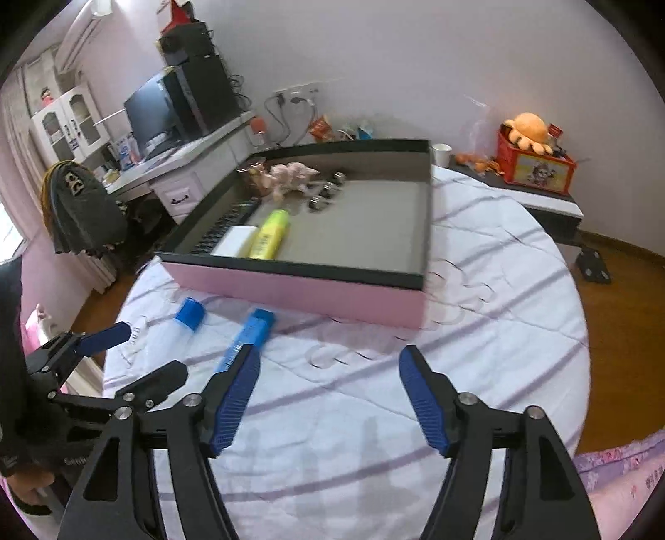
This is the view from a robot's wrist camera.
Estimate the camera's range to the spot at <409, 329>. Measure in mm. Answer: 185
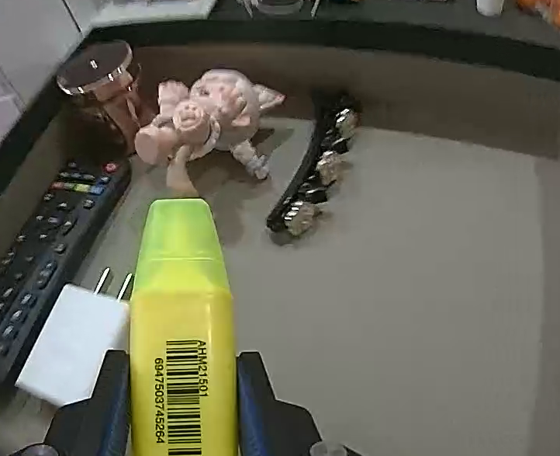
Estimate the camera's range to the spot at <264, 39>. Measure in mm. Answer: 239
